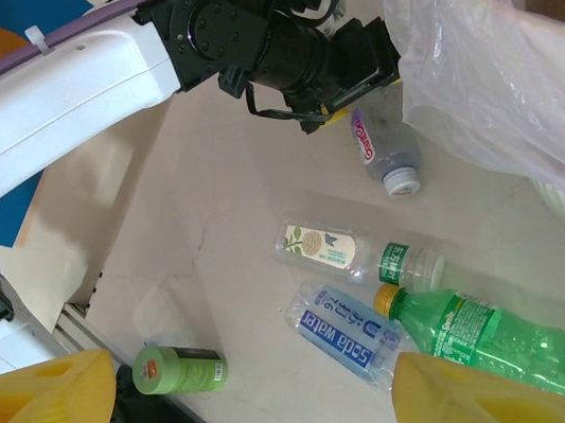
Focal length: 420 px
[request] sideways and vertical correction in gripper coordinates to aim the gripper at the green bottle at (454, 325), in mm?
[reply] 157 mm to the right, then 144 mm down
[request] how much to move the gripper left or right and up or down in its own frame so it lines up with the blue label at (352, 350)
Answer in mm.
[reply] 88 mm to the right, then 193 mm down
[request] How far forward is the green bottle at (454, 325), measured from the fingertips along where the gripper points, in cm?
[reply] 18.4 cm
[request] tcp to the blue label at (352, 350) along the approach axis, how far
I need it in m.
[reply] 0.209 m
